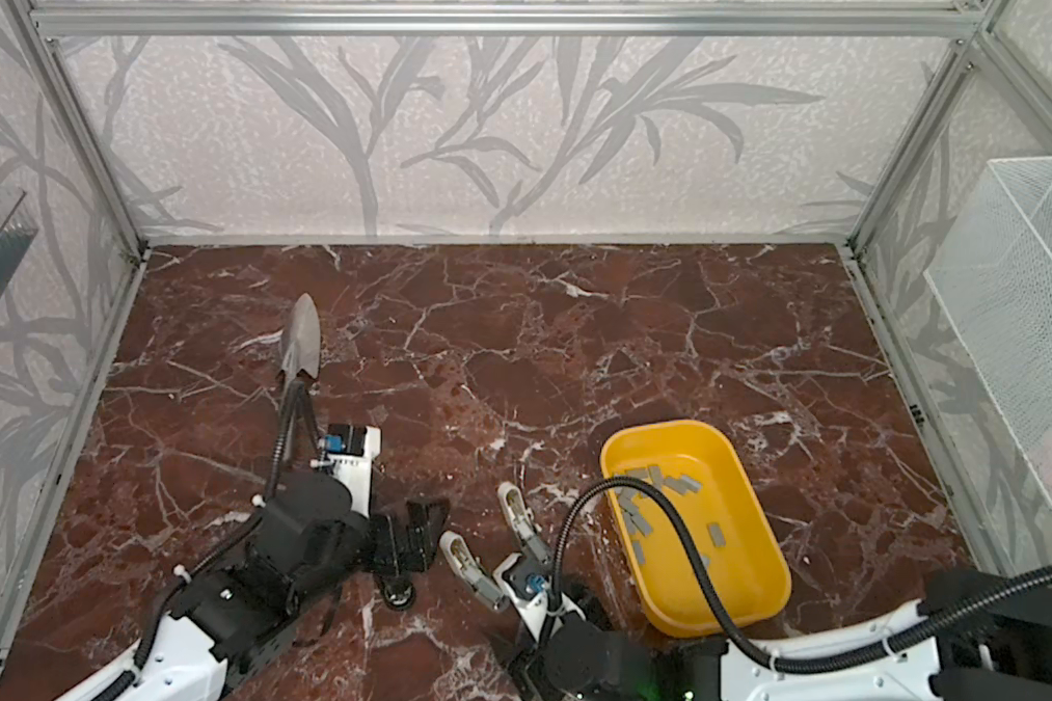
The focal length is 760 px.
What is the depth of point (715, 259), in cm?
122.5
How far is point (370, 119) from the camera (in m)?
1.111
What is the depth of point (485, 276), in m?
1.197
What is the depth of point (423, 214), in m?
1.247
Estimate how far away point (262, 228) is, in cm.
127.0
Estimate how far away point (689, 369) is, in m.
1.083
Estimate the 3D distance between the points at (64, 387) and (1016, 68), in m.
1.309
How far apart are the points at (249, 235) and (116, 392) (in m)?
0.339
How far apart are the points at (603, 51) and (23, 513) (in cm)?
97.1
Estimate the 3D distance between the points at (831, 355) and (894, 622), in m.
0.671
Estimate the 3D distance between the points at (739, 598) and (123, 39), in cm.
103.5
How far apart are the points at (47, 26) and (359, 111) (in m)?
0.403
